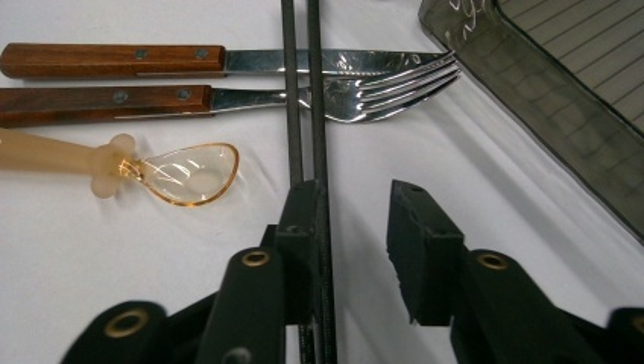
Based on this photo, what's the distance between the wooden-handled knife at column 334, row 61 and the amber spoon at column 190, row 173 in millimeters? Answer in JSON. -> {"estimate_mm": 81}
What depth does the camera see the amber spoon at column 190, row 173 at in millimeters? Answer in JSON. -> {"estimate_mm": 131}
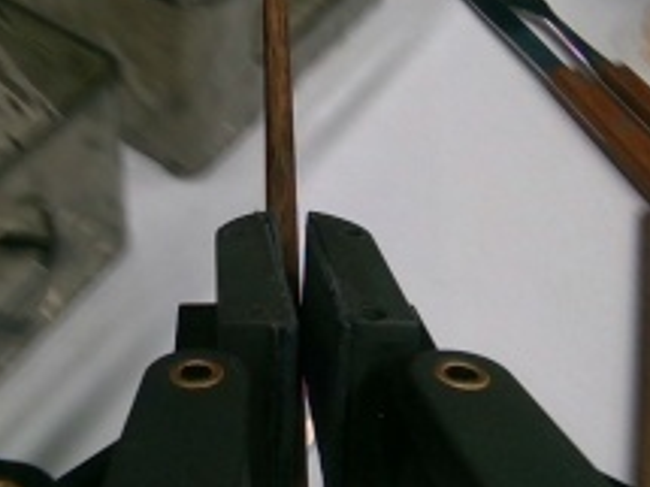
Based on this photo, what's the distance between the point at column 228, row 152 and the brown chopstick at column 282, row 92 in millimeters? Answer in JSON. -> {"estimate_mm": 117}
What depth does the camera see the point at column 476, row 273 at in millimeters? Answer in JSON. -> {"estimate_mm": 237}
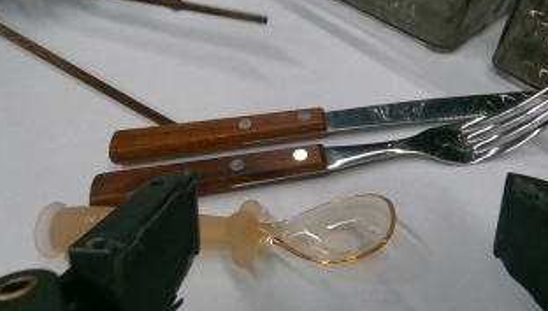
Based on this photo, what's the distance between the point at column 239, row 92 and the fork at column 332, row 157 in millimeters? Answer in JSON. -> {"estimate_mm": 70}
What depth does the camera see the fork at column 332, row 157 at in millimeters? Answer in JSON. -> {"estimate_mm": 161}
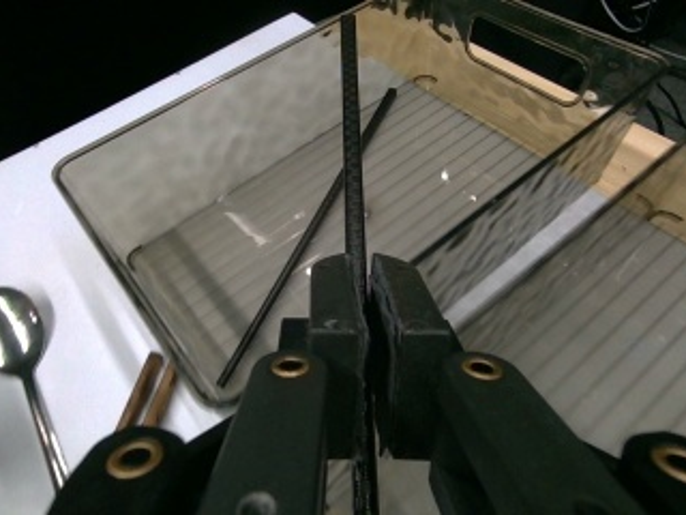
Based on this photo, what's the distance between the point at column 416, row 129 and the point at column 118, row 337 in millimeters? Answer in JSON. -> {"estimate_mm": 228}
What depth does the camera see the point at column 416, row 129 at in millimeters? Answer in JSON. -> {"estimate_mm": 321}
